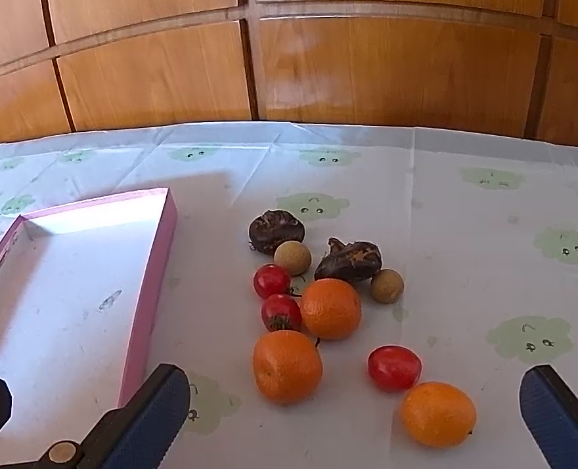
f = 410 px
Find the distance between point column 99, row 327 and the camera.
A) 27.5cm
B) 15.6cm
A
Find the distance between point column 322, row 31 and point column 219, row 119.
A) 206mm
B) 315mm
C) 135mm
A
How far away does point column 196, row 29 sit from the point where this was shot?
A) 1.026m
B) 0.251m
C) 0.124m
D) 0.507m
D
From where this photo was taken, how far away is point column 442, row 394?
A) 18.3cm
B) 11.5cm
A
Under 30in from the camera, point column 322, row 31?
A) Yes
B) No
A
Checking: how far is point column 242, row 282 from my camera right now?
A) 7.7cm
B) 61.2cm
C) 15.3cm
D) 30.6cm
D
